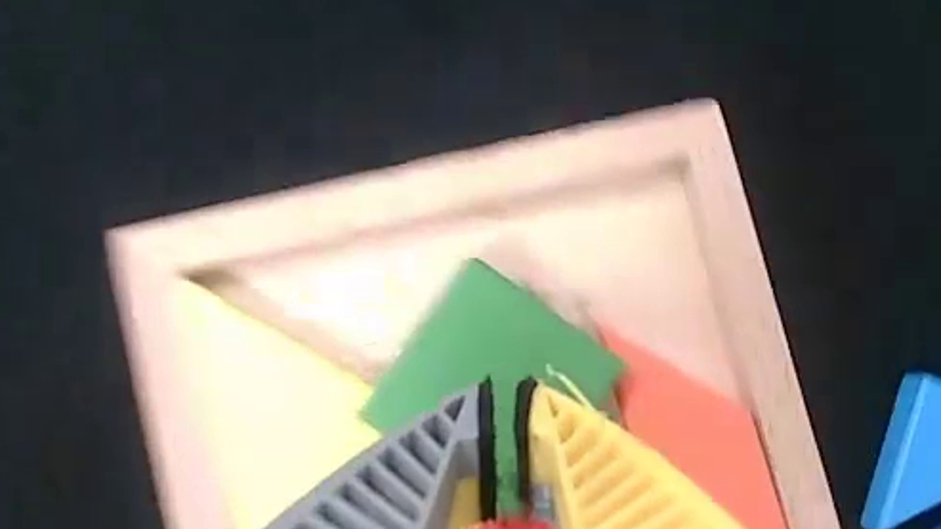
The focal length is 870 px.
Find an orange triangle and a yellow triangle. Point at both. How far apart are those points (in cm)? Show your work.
Orange triangle: pixel (676, 413), depth ~ 17.4 cm
Yellow triangle: pixel (277, 407), depth ~ 16.5 cm
Gap across the image ~ 7.7 cm
Depth gap = 17.4 - 16.5 = 0.9 cm
Total distance = sqrt(gap across the image**2 + depth gap**2) = sqrt(7.7**2 + 0.9**2) = 7.8 cm
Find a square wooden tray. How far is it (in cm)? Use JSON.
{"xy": [628, 207], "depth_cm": 18.4}
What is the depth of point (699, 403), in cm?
17.5
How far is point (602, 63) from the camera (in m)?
0.19
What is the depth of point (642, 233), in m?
0.18
